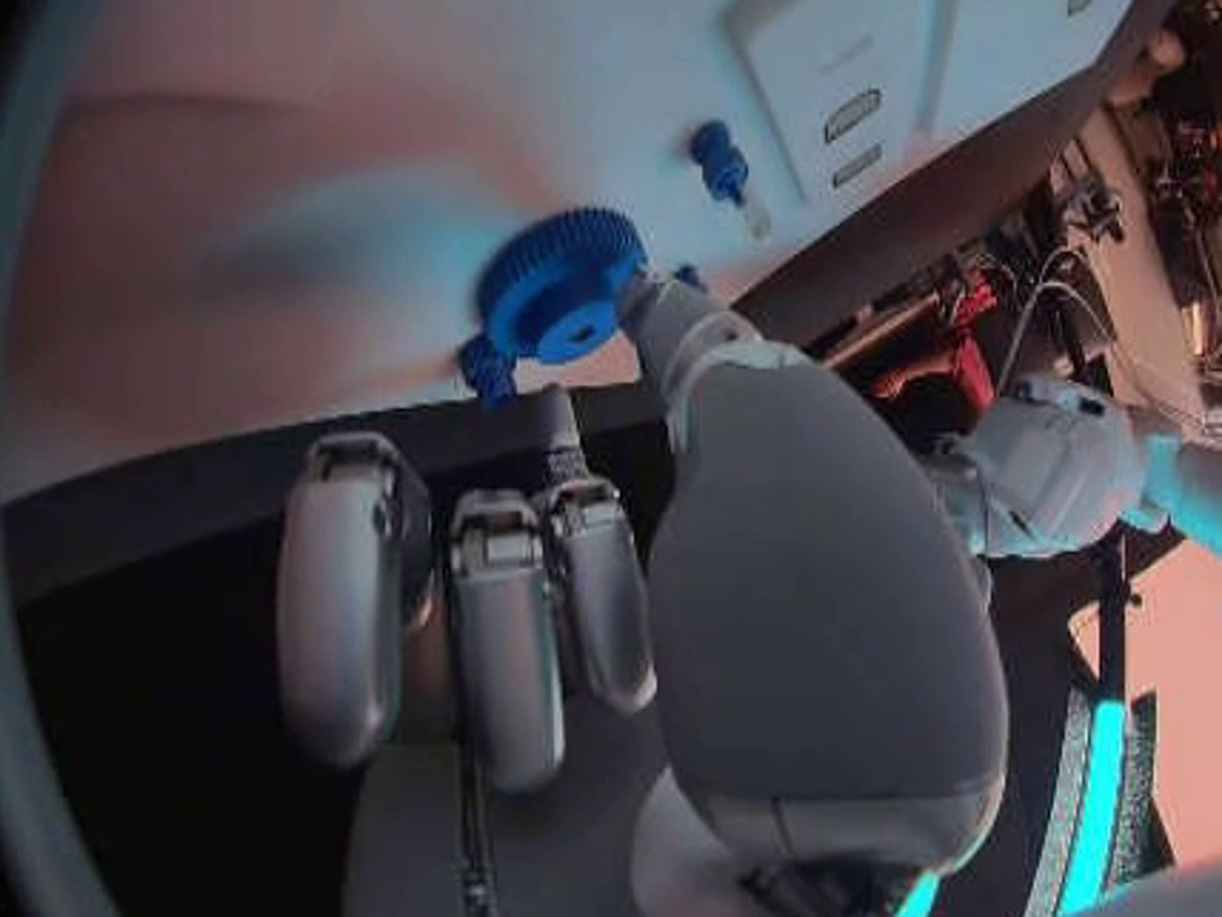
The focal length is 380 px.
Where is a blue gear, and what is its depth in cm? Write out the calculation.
Position in the image: (552, 289)
Edges: (484, 322), (644, 253)
Size in pixels = sqrt((644 - 484)**2 + (322 - 253)**2) = 174 px
Real size ~ 5.7 cm
Distance = focal length * real size / size in pixels = 380 * 5.7 / 174 = 12.4 cm
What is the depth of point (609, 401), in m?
0.36
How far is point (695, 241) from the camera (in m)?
0.16
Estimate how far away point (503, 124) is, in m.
0.07
